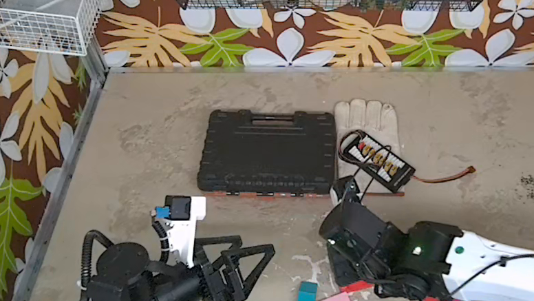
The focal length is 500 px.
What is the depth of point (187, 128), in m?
1.121
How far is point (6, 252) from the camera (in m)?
0.898
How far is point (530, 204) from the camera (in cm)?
100.0
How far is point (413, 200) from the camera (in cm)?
101.6
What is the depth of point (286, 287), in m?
0.896
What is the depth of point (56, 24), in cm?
78.1
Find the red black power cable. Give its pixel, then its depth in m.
(471, 169), 1.046 m
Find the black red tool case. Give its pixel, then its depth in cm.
(241, 153), 101.2 cm
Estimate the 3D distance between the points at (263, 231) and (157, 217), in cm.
36.2
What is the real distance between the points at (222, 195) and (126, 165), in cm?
23.6
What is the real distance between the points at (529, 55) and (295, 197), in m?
0.695
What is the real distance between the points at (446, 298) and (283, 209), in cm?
46.9
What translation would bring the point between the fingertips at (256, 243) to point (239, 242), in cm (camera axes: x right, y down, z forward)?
-3.0, 0.8, 3.7
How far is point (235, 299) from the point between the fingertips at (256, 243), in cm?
10.7
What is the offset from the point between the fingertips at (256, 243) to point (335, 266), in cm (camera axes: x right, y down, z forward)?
11.3, 3.3, -0.2
